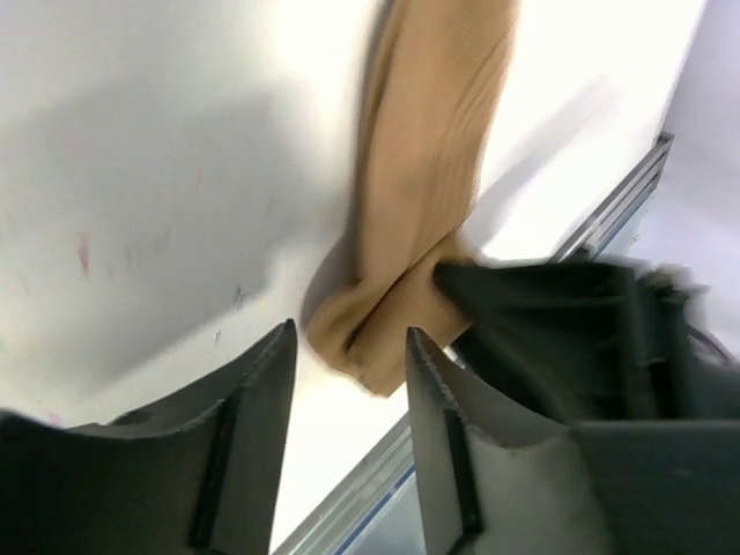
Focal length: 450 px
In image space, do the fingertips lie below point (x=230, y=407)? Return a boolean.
False

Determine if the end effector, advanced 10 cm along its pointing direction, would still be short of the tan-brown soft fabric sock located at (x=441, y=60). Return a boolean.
False

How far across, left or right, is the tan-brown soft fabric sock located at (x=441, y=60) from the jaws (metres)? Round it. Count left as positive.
-0.03

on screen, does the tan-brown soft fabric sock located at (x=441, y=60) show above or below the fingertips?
Above

